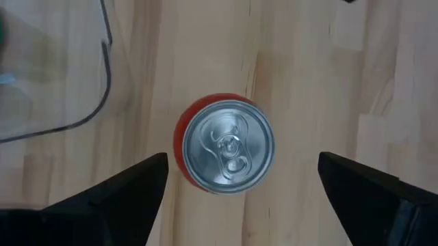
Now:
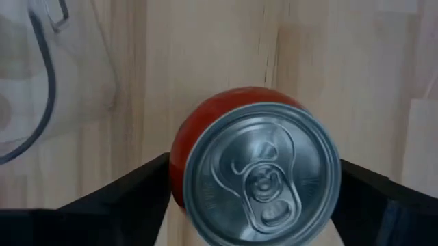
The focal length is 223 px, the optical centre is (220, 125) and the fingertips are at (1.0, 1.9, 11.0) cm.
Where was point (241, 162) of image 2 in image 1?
[216, 134]
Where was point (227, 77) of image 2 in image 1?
[216, 88]
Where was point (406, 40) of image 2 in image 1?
[355, 69]
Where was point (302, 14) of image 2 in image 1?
[276, 45]
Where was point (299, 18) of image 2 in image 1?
[273, 46]
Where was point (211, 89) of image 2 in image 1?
[202, 95]
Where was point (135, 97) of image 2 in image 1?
[144, 99]
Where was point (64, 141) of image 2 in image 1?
[86, 132]
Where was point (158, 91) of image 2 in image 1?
[163, 97]
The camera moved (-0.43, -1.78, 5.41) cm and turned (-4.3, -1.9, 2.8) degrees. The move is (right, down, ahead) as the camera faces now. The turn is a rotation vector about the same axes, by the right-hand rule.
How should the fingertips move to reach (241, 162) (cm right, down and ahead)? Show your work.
In image 1: (216, 134)
Lens distortion: small
Corrected for the turn = (216, 134) rotated by (4.3, 1.9, -2.8) degrees = (223, 117)
Parallax in y = 117 - 162 = -45 px
Pixels from centre = 117 - 125 = -8 px
Depth = (focal length × move down - pixels from centre × move ahead) / parallax = (223 × (-1.78) - (-8) × 5.41) / (-45) = (-396.94 - (-43.28)) / (-45) = -353.66 / (-45) = 7.9 cm
Right of the camera = (x - centre x) × depth / focal length = (241 - 220) × 7.9 / 223 = 0.7 cm
Down from the camera = (y - centre y) × depth / focal length = (162 - 125) × 7.9 / 223 = 1.3 cm
From the fingertips = (right, down, depth) - fingertips = (0.7, 1.3, 7.9) - (1.0, 1.9, 11.0) = (-0.3, -0.6, -3.1) cm
If I closed now, would that point be between the fingertips? maybe
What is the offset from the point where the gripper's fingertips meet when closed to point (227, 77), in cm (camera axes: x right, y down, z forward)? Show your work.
In image 1: (216, 88)
Lens distortion: small
Corrected for the turn = (216, 88) rotated by (4.3, 1.9, -2.8) degrees = (221, 71)
Parallax in x = 221 - 227 = -6 px, too small to triangulate
Depth by eye ≈ 19.1 cm
Right of the camera = (x - centre x) × depth / focal length = (227 - 220) × 19.1 / 223 = 0.6 cm
Down from the camera = (y - centre y) × depth / focal length = (77 - 125) × 19.1 / 223 = -4.1 cm
From the fingertips = (right, down, depth) - fingertips = (0.6, -4.1, 19.1) - (1.0, 1.9, 11.0) = (-0.4, -6.0, 8.1) cm
If I closed now, would that point be between the fingertips? no
